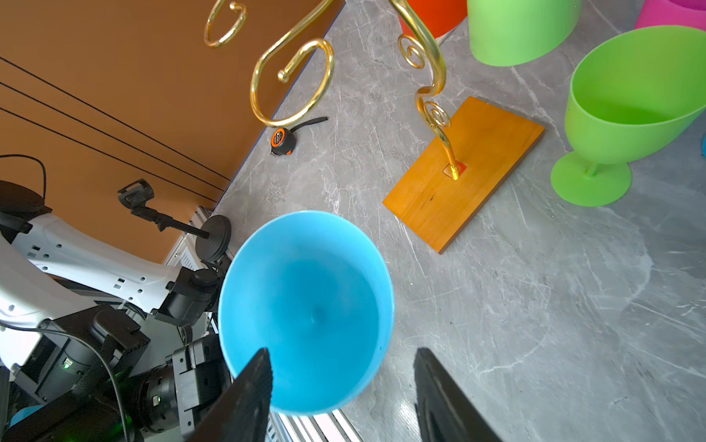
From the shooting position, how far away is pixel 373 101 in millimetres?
542

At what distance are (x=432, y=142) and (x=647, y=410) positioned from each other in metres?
0.36

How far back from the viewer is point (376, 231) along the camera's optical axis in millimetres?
455

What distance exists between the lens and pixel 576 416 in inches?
11.36

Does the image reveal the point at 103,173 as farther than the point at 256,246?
Yes

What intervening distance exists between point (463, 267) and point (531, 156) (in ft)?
0.57

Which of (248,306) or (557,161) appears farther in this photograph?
(557,161)

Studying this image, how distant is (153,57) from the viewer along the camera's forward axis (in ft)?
1.71

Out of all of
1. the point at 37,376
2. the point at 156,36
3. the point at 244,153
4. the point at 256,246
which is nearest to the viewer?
the point at 256,246

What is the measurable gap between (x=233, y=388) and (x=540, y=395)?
1.175 ft

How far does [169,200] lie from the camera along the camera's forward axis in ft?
2.21

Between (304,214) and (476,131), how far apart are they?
360mm

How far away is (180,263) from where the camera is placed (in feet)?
2.28

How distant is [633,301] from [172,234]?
35.80 inches

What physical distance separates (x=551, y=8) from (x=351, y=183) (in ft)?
1.17

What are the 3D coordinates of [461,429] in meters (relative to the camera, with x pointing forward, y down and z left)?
(0.063, 0.045, -0.025)

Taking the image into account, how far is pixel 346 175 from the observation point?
519 mm

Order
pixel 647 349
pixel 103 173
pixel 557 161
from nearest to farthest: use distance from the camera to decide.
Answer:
1. pixel 647 349
2. pixel 557 161
3. pixel 103 173

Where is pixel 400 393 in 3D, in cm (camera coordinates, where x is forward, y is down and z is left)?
(36.8, 21.8, -6.4)

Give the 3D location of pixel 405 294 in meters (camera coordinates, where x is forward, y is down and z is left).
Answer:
(0.402, 0.102, -0.077)

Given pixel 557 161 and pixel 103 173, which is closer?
pixel 557 161

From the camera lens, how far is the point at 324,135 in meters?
0.58

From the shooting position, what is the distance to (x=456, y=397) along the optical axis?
7.2cm
